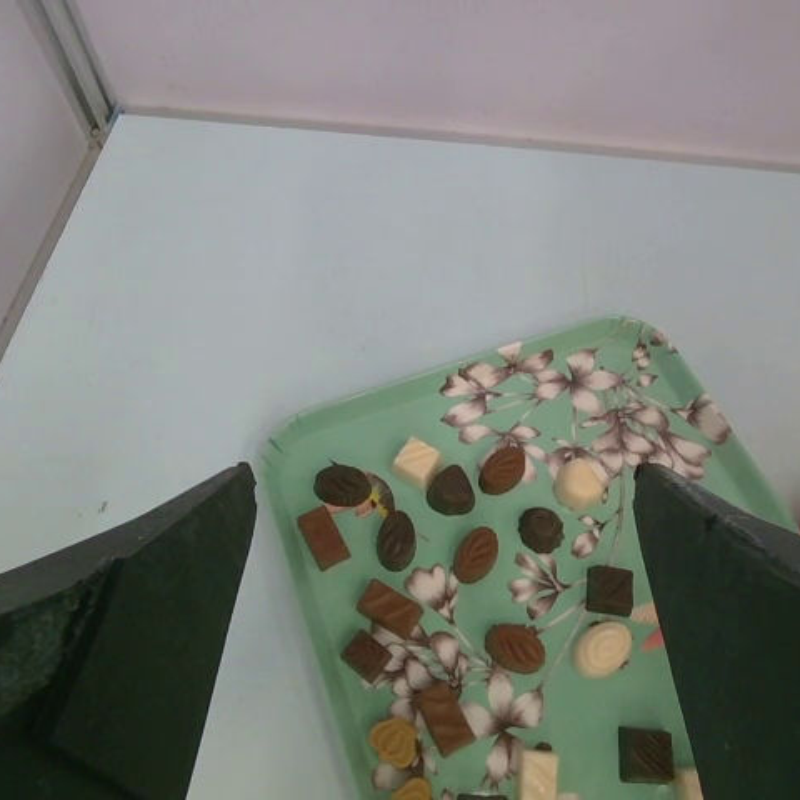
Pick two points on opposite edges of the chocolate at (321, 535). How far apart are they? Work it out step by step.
True size ≈ 3.5 cm
Edges: (310, 512), (336, 564)
Size in pixels = √((336 − 310)² + (564 − 512)²) = 58 px
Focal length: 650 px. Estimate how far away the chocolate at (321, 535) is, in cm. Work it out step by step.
Depth = focal length × true size ÷ size in pixels = 650 × 3.5 ÷ 58 = 39.2 cm
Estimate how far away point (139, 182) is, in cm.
55.4
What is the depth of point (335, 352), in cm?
47.7
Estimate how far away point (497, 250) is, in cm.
54.0
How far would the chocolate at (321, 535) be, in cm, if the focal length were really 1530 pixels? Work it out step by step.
Depth = focal length × true size ÷ size in pixels = 1530 × 3.5 ÷ 58 = 92.3 cm
